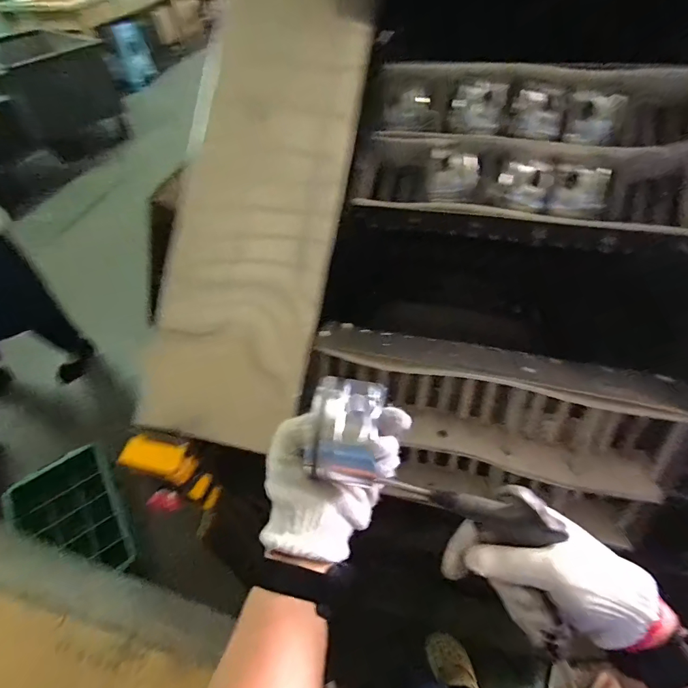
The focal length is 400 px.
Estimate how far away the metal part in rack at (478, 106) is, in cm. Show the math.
Edges: (449, 103), (506, 103)
True size ≈ 7.5 cm
Size in pixels = 506 - 449 = 57 px
Depth = focal length × true size / size in pixels = 400 × 7.5 / 57 = 52.6 cm
